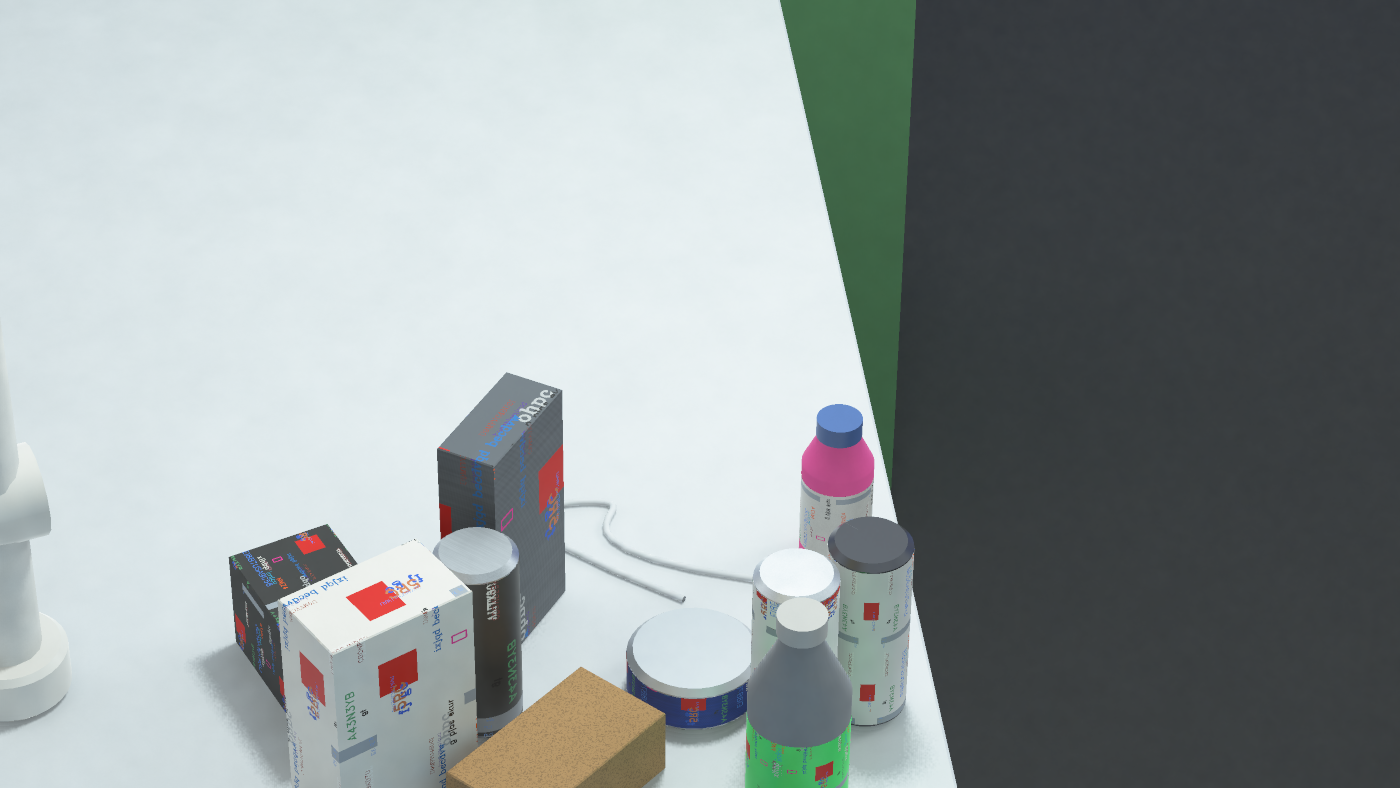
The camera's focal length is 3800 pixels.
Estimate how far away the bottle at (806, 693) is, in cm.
219.2
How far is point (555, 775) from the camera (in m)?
2.282
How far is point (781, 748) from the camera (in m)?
2.211
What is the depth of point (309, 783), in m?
2.301
